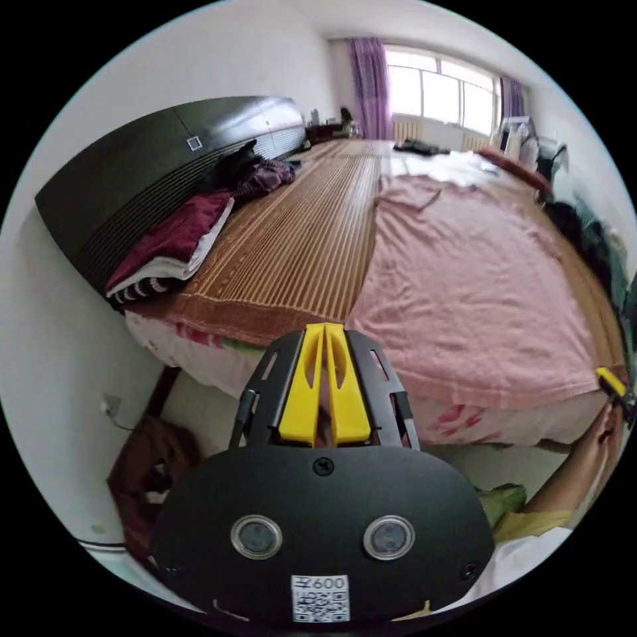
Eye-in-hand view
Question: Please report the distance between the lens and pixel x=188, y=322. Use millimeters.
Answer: Roughly 329 mm from the viewpoint.

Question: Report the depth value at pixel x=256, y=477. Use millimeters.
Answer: Approximately 42 mm.

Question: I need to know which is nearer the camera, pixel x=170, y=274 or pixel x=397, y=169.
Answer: Closer: pixel x=170, y=274

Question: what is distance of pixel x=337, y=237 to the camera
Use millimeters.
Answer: Pixel x=337, y=237 sits about 420 mm away.

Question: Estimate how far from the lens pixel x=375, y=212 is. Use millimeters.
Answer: 468 mm, roughly.

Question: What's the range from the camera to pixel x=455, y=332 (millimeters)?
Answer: 266 mm.

